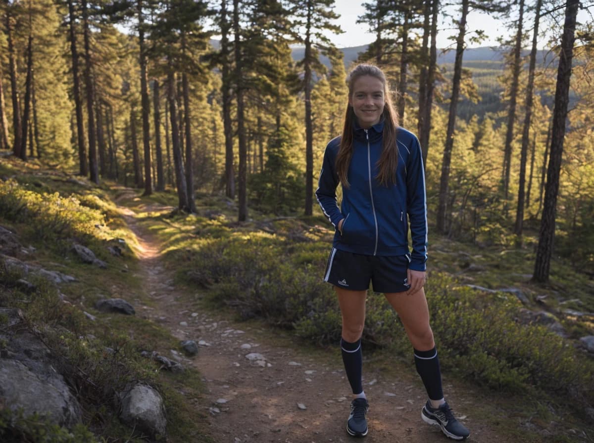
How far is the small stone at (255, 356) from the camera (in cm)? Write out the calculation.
Opposite edges: (245, 357), (264, 357)
Real size ≈ 25.8 cm
Size in pixels = 264 - 245 = 19 px
Focal length ≈ 420 px
Depth = focal length · real size / size in pixels = 420 · 25.8 / 19 = 570.3 cm
